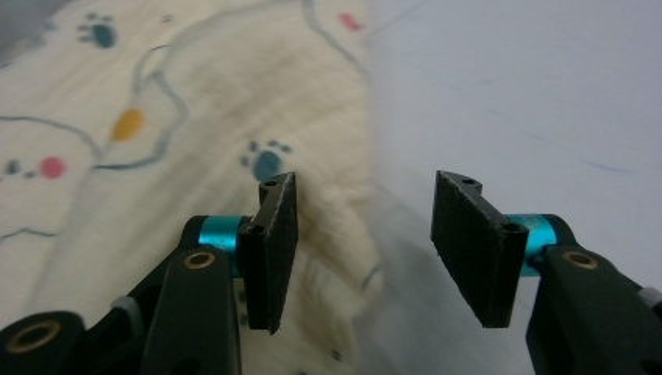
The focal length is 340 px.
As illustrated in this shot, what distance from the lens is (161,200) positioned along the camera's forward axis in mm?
101

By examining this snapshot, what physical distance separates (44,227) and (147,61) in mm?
79

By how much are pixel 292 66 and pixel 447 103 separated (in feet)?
0.217

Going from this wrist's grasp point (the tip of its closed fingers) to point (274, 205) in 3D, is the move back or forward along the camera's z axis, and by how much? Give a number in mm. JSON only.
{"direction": "back", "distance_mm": 32}

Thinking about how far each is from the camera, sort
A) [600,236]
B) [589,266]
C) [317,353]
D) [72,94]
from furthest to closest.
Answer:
[72,94], [600,236], [317,353], [589,266]

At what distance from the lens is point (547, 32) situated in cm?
16.3

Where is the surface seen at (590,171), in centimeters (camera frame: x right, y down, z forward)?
(9.4, -0.6, 12.2)

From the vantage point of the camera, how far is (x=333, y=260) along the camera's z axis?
0.302ft

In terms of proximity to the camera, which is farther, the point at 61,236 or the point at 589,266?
the point at 61,236

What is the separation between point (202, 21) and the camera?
0.158 m

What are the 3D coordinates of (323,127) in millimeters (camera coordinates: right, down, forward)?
(-2, -20, 117)

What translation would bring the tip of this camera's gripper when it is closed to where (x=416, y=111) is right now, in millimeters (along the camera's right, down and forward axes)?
(27, -38, 30)

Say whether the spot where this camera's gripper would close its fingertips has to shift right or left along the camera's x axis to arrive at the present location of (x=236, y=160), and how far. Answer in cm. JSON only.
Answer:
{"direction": "left", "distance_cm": 3.9}

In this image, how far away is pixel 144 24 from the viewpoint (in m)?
0.161

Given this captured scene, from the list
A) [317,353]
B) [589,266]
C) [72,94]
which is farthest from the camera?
[72,94]

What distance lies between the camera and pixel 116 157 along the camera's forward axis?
0.113 meters

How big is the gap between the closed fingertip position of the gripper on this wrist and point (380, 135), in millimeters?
37

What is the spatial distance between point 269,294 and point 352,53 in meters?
0.112

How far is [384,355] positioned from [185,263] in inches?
2.44

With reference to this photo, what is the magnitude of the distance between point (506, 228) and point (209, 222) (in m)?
0.064

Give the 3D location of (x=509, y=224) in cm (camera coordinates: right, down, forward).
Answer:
(3.6, 0.7, 6.7)

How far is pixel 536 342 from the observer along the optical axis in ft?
0.218

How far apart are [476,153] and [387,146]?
34 mm

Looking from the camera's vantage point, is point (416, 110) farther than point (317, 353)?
Yes

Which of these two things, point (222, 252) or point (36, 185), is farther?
point (36, 185)

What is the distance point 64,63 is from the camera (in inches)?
5.93

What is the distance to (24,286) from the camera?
94mm
